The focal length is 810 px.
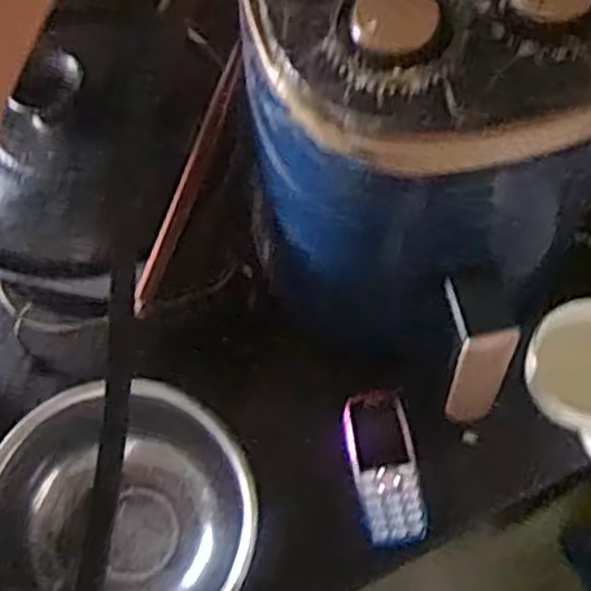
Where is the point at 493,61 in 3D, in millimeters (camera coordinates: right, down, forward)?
(95, -112, 395)

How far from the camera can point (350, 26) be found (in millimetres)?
399

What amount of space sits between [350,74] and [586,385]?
298mm

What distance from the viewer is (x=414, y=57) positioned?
1.301 feet

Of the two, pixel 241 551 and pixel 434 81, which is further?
pixel 241 551

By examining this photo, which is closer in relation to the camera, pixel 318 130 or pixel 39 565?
pixel 318 130

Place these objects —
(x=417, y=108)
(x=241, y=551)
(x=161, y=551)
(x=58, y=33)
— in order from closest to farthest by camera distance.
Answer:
(x=417, y=108)
(x=241, y=551)
(x=161, y=551)
(x=58, y=33)

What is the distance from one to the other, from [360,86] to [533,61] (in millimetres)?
83

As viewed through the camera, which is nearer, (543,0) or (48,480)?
(543,0)

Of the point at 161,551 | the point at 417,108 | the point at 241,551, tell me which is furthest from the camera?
the point at 161,551

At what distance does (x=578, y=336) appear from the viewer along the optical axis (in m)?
0.567

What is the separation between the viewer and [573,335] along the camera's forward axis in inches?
22.36

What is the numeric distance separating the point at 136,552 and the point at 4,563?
3.53 inches

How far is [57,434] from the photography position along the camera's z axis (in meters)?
0.576

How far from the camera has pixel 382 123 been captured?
393 mm

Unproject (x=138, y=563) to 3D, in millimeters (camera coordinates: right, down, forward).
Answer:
(-113, 192, 578)

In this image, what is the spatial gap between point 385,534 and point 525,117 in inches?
12.10

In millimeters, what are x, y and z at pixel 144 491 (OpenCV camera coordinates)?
(-110, 144, 592)

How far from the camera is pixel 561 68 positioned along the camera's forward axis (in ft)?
1.291

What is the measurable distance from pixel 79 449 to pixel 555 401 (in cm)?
34.1

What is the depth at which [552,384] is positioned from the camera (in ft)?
1.879

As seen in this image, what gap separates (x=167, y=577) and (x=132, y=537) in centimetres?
4.0

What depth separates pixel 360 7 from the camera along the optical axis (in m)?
0.399
